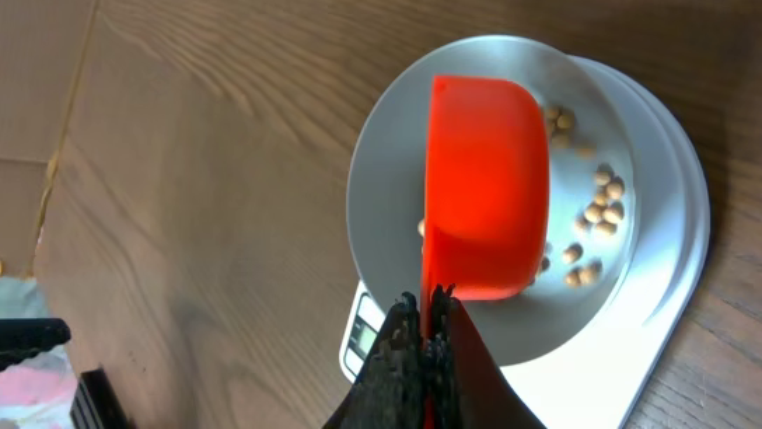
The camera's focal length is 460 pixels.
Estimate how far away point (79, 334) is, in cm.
61.7
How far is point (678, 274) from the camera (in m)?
0.170
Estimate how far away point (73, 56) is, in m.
0.711
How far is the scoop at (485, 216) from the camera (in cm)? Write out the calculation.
Real span ~ 5.5 cm
Endpoints: (482, 298), (491, 78)
Span in the image = sqrt((491 - 482)**2 + (298 - 78)**2) = 220 px
Depth = focal length * real span / span in the image = 460 * 5.5 / 220 = 11.5 cm
